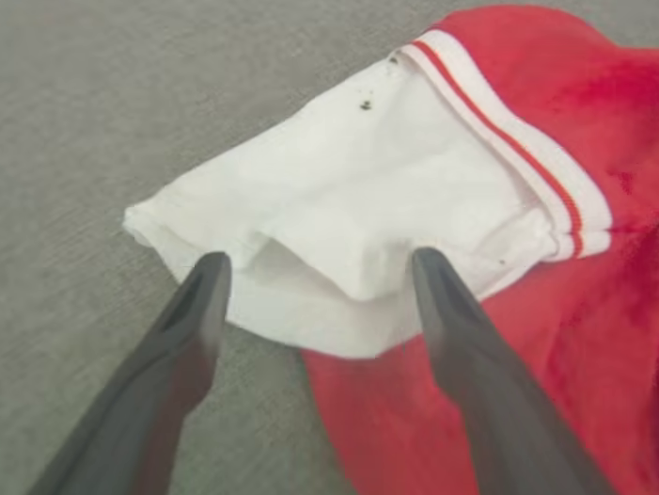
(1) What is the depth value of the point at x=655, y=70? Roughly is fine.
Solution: 16 centimeters
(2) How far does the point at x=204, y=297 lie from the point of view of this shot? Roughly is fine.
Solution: 9 centimeters
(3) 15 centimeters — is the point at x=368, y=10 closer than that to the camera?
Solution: Nope
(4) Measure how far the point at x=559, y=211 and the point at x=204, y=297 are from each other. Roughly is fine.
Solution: 10 centimeters
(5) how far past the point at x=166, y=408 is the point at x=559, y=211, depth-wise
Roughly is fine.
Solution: 6 centimeters
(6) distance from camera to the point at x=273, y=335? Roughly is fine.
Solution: 14 centimeters
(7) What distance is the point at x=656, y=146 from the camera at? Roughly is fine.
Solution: 14 centimeters
